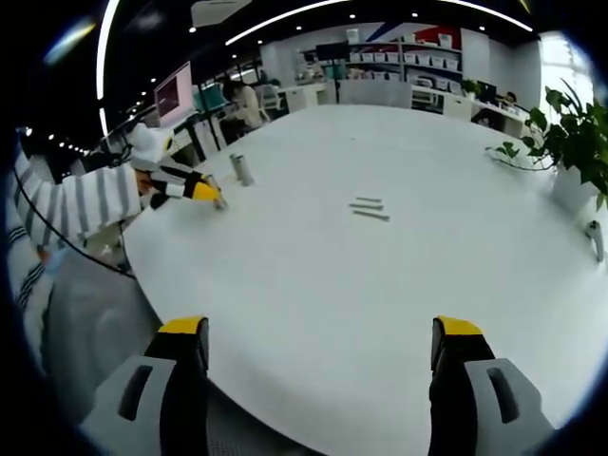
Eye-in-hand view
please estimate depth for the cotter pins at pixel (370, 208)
I'd say 0.292m.
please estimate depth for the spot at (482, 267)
I'd say 0.184m.
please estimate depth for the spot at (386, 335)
I'd say 0.162m.
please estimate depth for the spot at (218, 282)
I'd say 0.235m.
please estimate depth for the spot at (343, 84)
I'd say 0.959m.
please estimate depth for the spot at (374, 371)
I'd say 0.139m.
